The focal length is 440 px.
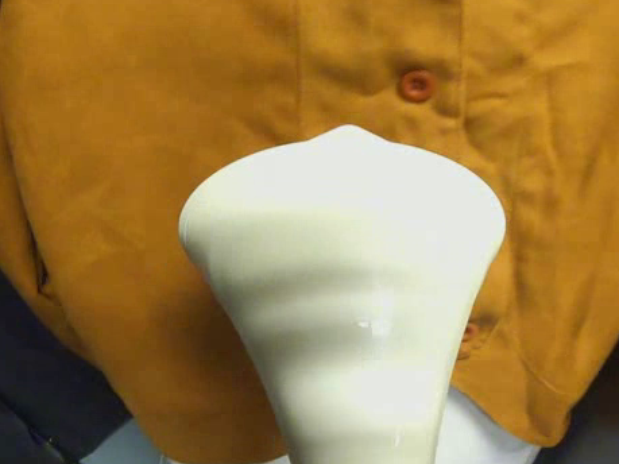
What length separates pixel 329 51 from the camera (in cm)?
16.9

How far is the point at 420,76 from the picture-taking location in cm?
17.2

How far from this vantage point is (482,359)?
9.41 inches

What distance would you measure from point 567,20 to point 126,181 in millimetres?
212

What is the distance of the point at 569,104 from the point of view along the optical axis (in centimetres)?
17.3

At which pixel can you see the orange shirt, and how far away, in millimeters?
[254,53], 169 millimeters

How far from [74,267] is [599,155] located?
10.44 inches

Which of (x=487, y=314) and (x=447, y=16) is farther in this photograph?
(x=487, y=314)

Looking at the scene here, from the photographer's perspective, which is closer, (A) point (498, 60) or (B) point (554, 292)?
(A) point (498, 60)

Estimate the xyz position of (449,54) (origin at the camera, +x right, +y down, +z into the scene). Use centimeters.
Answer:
(5.4, -8.8, 16.6)

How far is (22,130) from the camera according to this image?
0.542ft

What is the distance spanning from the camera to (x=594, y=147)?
18.0cm

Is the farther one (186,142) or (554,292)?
(554,292)

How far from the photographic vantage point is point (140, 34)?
0.510 feet

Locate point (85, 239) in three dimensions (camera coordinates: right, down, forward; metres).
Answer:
(-0.108, -0.001, 0.195)

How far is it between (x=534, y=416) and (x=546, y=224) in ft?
0.610

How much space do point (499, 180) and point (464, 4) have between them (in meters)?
0.095

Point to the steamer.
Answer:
(348, 351)

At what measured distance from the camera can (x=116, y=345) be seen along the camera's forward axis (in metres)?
0.221
